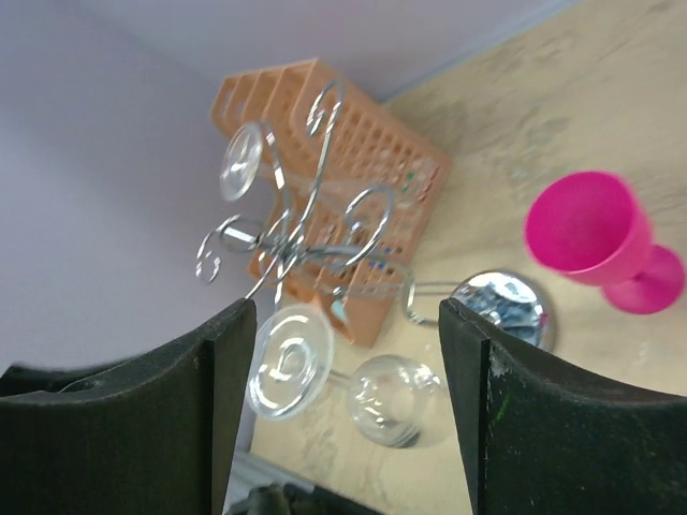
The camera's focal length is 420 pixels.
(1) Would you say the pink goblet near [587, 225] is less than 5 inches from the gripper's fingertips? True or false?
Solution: False.
